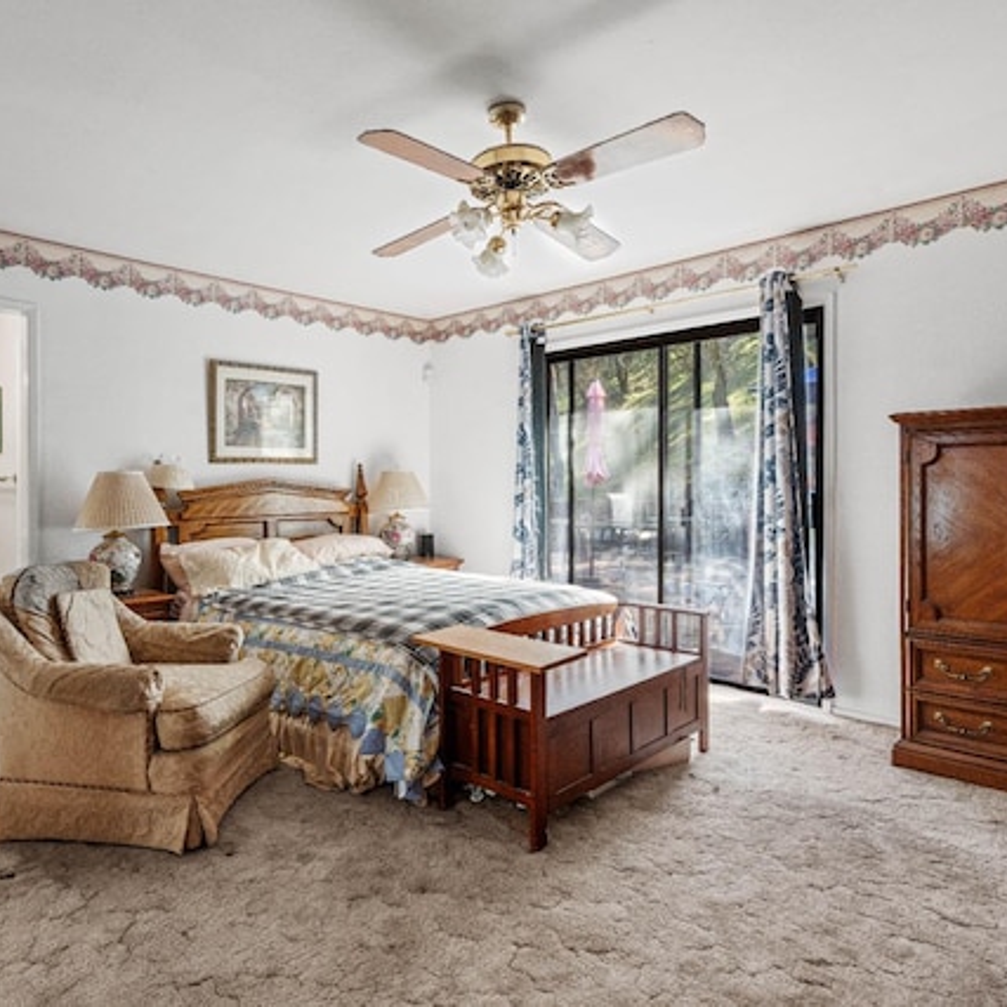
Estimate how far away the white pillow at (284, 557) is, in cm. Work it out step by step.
Edge pixels: (259, 561), (316, 561)
True size ~ 33.9 cm
Apparent size = 316 - 259 = 57 px
Focal length ~ 770 px
Distance = focal length * true size / apparent size = 770 * 33.9 / 57 = 457.9 cm
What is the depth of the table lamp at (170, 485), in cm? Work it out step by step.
Edge pixels: (151, 462), (182, 494)
True size ~ 27.2 cm
Apparent size = sqrt((182 - 151)**2 + (494 - 462)**2) = 45 px
Distance = focal length * true size / apparent size = 770 * 27.2 / 45 = 465.4 cm
